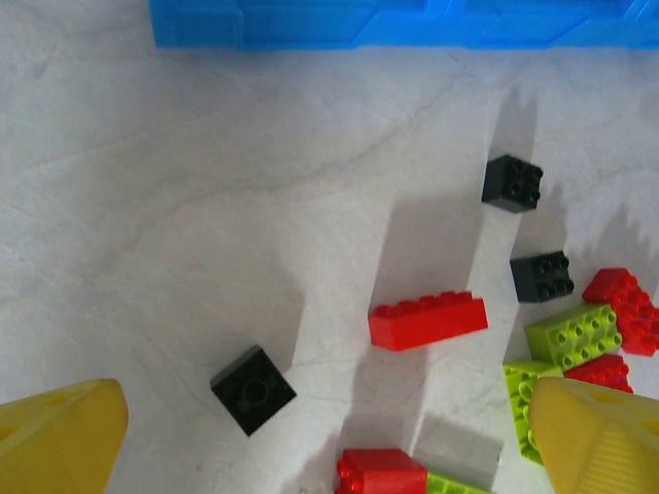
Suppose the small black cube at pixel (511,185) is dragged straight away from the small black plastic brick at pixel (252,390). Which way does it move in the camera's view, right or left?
Right

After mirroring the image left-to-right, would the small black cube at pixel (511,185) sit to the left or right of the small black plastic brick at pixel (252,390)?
Left

